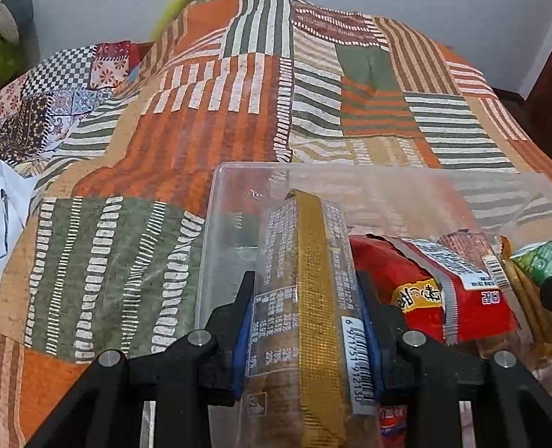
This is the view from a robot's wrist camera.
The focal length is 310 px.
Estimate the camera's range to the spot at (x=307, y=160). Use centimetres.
33.1 cm.
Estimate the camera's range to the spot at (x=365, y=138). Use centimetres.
37.5 cm.
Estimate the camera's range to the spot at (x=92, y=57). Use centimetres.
60.7 cm.
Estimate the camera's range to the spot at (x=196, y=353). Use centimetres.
7.5 cm.
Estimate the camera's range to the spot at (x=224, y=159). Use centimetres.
30.7 cm.
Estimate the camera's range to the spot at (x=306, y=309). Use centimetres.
8.6 cm.
